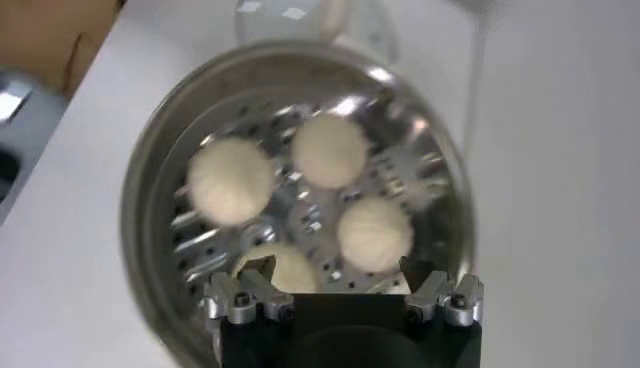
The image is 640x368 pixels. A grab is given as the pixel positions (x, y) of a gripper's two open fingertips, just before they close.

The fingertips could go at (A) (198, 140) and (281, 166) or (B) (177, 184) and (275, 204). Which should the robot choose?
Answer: B

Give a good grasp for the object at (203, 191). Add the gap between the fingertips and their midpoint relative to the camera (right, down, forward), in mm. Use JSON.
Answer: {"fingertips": [[186, 161], [274, 200]], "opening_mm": 85, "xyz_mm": [-83, -3, 297]}

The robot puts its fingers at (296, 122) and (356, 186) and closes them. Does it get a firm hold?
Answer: Yes

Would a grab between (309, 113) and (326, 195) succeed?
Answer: Yes

